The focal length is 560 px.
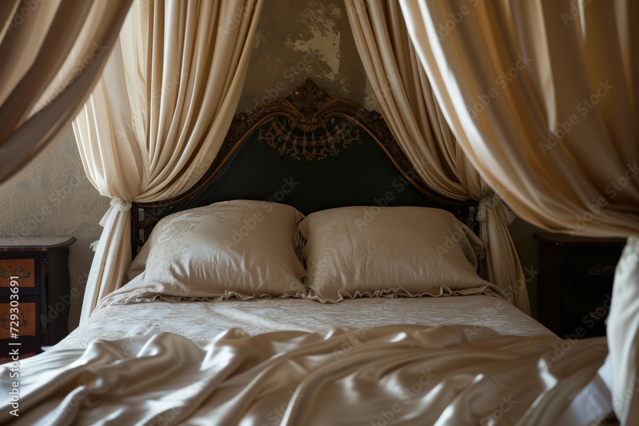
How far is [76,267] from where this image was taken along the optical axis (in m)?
3.39

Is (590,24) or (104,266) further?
(104,266)

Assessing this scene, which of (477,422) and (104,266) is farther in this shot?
(104,266)

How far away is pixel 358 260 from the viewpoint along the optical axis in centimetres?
271

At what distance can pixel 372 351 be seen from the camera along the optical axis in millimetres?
1636

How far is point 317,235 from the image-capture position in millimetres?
2916

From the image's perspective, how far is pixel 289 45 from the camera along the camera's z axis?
134 inches

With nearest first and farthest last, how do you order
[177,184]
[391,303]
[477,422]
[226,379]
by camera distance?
[477,422] → [226,379] → [391,303] → [177,184]

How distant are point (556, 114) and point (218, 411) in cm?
109

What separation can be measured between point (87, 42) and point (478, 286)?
6.82ft

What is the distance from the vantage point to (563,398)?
1.32 meters

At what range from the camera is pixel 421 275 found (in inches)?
106

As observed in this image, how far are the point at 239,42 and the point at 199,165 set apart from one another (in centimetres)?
70

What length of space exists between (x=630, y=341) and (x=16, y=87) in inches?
58.7

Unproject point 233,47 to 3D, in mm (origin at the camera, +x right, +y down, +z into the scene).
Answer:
(-465, -895, 3037)

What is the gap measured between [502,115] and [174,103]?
2.07 meters

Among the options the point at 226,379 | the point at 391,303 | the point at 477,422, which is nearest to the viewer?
the point at 477,422

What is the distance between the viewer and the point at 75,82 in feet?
4.49

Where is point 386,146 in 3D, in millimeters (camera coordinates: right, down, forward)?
(397, -391, 3305)

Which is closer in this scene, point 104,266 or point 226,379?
point 226,379

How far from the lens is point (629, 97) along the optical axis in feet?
4.49

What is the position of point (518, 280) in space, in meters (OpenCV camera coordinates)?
(1.09, 0.37, 3.08)

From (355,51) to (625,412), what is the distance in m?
2.68
